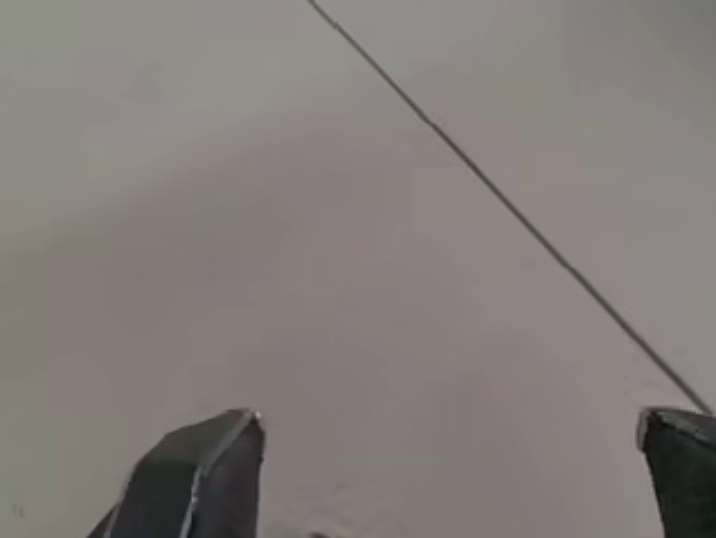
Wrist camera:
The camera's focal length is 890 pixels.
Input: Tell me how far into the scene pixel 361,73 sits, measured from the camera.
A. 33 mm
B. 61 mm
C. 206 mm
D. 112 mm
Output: C
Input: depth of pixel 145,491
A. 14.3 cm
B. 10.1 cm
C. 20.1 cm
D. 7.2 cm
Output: D
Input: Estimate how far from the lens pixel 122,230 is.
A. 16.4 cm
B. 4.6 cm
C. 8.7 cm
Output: A
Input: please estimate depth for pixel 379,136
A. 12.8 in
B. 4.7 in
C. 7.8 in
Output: C
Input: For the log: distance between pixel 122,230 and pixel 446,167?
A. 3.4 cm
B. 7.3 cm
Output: B
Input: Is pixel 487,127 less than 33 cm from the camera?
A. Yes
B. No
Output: A
